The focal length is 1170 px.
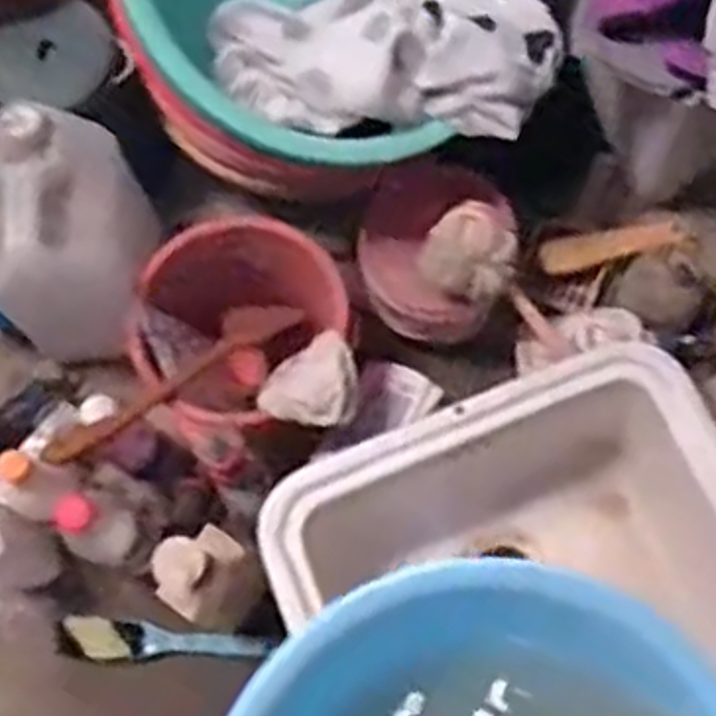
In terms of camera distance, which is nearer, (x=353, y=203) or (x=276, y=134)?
(x=276, y=134)

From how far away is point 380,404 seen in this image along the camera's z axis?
1.21 m

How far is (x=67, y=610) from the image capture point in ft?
3.96

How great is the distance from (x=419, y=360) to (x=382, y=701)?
70.2cm

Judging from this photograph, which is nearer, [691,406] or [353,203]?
[691,406]

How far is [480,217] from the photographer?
1073 mm

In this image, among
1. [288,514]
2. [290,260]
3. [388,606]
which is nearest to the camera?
[388,606]

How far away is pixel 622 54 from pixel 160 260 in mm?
485

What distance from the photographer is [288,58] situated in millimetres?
1043

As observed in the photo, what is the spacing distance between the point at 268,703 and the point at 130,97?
0.88m

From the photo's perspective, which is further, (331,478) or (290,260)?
(290,260)

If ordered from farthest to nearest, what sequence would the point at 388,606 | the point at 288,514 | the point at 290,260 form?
1. the point at 290,260
2. the point at 288,514
3. the point at 388,606

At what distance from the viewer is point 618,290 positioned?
125.0cm

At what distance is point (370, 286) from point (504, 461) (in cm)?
23.5

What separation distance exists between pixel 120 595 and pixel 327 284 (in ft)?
1.24

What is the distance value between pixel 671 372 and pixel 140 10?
1.822 feet

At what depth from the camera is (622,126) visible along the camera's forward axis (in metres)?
1.29

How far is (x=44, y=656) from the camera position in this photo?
1218 mm

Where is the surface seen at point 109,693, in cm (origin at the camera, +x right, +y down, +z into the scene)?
(-25.3, 34.2, 119.5)

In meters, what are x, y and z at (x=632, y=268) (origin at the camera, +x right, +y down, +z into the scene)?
(0.293, -0.095, 1.235)

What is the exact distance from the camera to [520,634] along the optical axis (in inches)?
21.15

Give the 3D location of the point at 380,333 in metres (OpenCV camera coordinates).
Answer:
(0.024, -0.025, 1.211)

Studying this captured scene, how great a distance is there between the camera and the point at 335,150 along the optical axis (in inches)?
41.75
